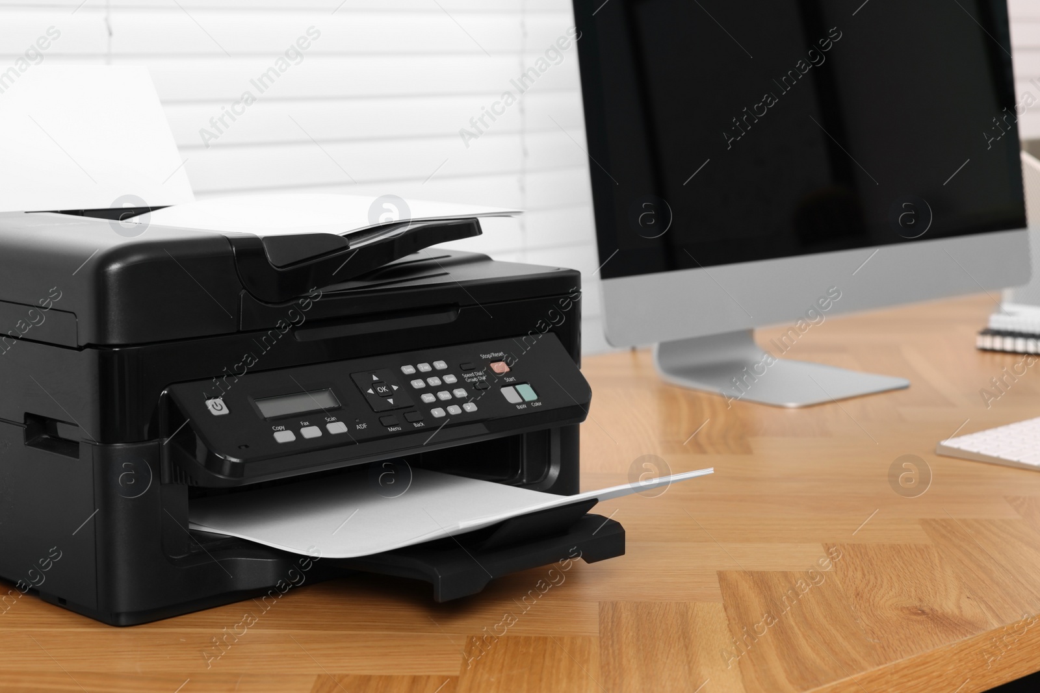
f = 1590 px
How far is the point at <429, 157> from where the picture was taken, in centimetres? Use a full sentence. The z-distance from the camera to the point at <429, 157> is 173.5 centimetres.
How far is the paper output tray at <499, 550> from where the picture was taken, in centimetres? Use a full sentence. The z-distance from the camera to the paper output tray at <499, 550> is 97.8 centimetres.
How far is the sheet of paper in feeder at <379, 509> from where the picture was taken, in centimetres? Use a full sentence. The z-distance from the camera to the sheet of paper in feeder at <379, 509> is 101.2 centimetres.
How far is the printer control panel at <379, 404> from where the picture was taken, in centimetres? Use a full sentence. The z-distance from the camera to the printer control panel at <379, 404> is 97.6 centimetres.
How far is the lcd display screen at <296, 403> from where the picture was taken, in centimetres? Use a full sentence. The z-distance from the camera to the lcd display screen at <296, 403> is 95.7 centimetres.
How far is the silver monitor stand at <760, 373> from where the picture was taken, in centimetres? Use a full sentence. The z-distance from the camera to the silver monitor stand at <760, 373> is 165.4 centimetres.
